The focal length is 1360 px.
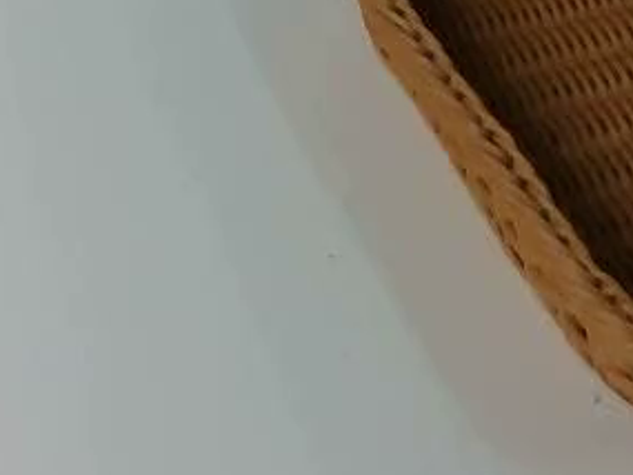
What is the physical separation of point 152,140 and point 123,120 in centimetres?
1.8

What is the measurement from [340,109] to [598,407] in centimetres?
17.1

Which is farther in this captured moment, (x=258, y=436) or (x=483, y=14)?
(x=483, y=14)

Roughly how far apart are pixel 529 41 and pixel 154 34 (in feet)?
0.54

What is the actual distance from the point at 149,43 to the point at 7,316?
165mm

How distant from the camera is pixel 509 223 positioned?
503mm

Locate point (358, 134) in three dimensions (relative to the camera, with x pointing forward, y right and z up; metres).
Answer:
(0.571, 0.017, 0.043)

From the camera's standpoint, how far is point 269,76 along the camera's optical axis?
59.4 cm

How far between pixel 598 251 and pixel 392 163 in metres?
0.09

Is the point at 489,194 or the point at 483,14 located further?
the point at 483,14

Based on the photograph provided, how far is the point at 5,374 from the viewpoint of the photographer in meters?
0.48

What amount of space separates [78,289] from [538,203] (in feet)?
0.56

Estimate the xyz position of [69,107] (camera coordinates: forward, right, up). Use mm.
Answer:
(577, -105, 56)

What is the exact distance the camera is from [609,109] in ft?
1.91

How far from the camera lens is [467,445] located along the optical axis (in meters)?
0.47

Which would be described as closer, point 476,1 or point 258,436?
point 258,436

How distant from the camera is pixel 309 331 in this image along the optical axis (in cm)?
50.0

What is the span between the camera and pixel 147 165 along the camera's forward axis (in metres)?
0.56

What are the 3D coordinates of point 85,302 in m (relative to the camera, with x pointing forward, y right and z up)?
(0.505, -0.086, -0.025)

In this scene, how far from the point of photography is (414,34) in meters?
0.53

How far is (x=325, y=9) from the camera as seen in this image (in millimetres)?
625
